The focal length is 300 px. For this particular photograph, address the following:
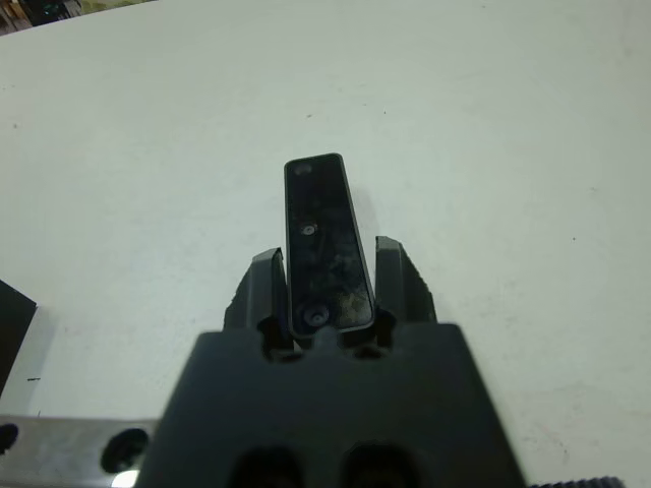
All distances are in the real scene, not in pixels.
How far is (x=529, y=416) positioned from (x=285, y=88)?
0.776ft

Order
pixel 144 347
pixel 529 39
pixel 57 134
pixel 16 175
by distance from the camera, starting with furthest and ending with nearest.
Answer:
pixel 529 39 → pixel 57 134 → pixel 16 175 → pixel 144 347

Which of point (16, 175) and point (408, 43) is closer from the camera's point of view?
point (16, 175)

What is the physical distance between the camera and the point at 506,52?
232mm

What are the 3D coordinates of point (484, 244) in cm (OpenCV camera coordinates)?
(6.1, -0.7, 12.3)

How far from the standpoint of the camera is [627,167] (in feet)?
0.475

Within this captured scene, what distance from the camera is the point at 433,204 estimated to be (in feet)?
0.455

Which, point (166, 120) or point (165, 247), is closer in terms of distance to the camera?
point (165, 247)

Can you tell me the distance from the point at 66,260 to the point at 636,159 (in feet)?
0.913

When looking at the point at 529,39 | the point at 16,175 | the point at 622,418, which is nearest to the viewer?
the point at 622,418

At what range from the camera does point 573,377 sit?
0.091 meters

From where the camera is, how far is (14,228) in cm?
15.1

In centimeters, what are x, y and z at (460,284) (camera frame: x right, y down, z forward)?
(4.7, 0.9, 11.3)

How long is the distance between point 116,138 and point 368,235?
0.606ft

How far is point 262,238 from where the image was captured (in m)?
0.134

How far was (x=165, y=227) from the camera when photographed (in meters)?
0.143

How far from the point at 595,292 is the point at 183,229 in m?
0.169

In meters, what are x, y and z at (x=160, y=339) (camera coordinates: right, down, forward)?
(-0.063, 0.028, 0.108)

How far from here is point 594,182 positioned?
140mm

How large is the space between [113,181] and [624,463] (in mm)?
243

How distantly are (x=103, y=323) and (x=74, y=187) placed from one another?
4.04 inches

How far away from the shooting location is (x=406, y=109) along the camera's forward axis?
190 mm

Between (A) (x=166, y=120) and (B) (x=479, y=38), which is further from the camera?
(B) (x=479, y=38)
